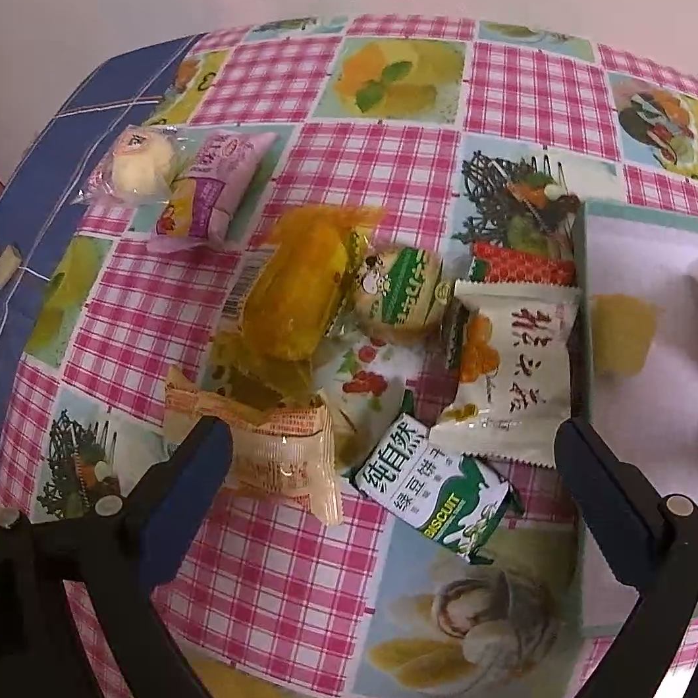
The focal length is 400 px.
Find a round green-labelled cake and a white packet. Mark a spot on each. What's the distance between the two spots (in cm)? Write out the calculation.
Round green-labelled cake: pixel (403, 290), depth ≈ 20.8 cm
White packet: pixel (508, 376), depth ≈ 17.3 cm
Gap across the image ≈ 6.0 cm
Depth gap = 20.8 − 17.3 = 3.5 cm
Straight-line distance = √(gap across the image² + depth gap²) = √(6.0² + 3.5²) = 6.9 cm
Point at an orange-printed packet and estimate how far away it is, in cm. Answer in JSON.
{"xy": [274, 448], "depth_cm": 15.9}
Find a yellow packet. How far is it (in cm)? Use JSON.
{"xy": [301, 290], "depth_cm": 18.9}
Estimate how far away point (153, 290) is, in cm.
24.5
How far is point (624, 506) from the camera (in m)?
0.068
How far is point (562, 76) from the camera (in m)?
0.290
